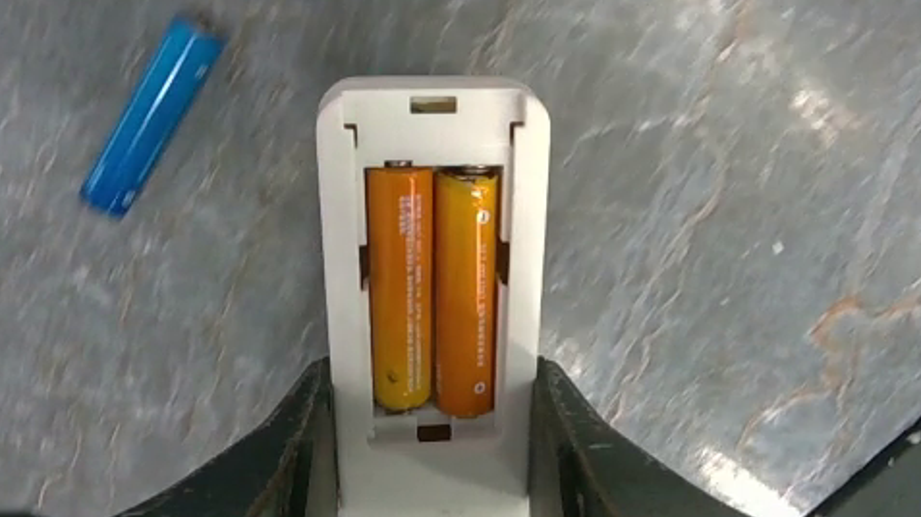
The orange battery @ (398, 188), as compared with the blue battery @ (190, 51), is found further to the right in the image.
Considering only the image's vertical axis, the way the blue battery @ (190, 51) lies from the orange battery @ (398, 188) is up.
